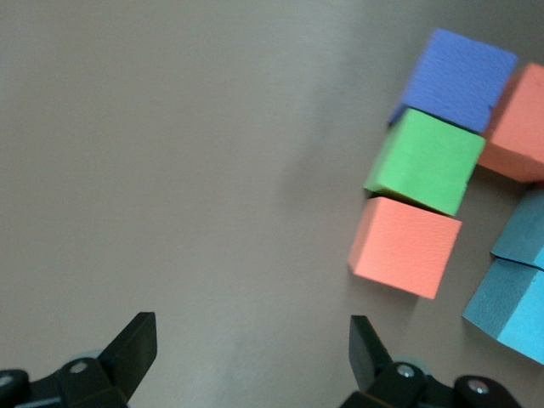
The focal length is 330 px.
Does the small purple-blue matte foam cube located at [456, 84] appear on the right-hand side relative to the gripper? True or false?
True
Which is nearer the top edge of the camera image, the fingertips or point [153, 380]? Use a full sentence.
The fingertips are closer to the top edge than point [153, 380].
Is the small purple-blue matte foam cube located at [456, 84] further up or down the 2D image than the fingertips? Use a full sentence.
The small purple-blue matte foam cube located at [456, 84] is further up in the 2D image.
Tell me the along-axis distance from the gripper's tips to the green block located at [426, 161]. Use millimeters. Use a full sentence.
The green block located at [426, 161] lies ahead of the gripper tips, along the gripper axis, by 78 mm.
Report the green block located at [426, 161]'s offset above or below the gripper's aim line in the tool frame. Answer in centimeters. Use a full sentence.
The TCP, moving up or down in the gripper frame to center on the green block located at [426, 161], needs to go 8.8 cm up.
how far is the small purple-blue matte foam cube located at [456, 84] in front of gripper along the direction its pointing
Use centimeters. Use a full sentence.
Depth-wise, along the approach, the small purple-blue matte foam cube located at [456, 84] lies in front of the fingers by 8.1 cm.
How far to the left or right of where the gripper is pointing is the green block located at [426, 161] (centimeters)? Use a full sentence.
Compared with the fingertips, the green block located at [426, 161] sits off to the side by 11.8 cm right.
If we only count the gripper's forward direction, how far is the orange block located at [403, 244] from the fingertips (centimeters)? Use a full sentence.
Ignoring sideways offset, the orange block located at [403, 244] is ahead of the fingertips along the tool axis by 7.3 cm.
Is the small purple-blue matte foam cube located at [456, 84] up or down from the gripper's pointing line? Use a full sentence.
In the gripper's own frame, pointing straight at the small purple-blue matte foam cube located at [456, 84] requires the gripper to move up.
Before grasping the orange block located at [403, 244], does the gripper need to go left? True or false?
False
